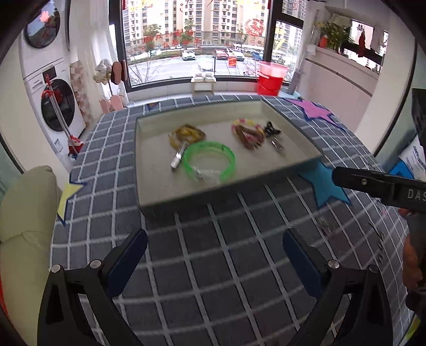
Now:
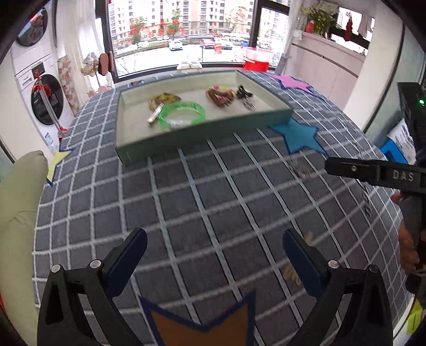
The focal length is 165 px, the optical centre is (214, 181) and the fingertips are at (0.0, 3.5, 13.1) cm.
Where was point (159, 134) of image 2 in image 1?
[187, 192]
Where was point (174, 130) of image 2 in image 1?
[203, 184]
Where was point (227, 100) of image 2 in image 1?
[257, 141]
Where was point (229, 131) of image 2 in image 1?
[260, 183]
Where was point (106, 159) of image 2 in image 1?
[125, 208]
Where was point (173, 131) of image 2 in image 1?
[202, 189]
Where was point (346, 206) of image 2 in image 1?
[362, 258]
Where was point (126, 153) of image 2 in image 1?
[150, 209]
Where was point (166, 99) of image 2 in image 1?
[188, 134]
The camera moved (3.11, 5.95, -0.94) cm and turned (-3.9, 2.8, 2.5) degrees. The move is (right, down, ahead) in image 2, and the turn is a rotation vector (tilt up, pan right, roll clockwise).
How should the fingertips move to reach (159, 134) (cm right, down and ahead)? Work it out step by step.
In image 1: (187, 192)
Lens distortion: too large to triangulate
Estimated depth ~ 18.1 cm
Right of the camera ~ -6.5 cm
Down from the camera ~ -5.7 cm
From the fingertips = (right, down, depth) - fingertips = (-6.5, -5.7, 18.1) - (0.0, 3.5, 13.1) = (-6.5, -9.2, 5.0) cm
Between the fingers? no
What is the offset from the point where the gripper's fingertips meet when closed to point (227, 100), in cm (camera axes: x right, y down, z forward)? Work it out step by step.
In image 1: (257, 141)
Lens distortion: too large to triangulate
Estimated depth ~ 26.6 cm
Right of the camera ~ 2.3 cm
Down from the camera ~ -14.5 cm
From the fingertips = (right, down, depth) - fingertips = (2.3, -14.5, 26.6) - (0.0, 3.5, 13.1) = (2.3, -18.0, 13.5) cm
Between the fingers? no
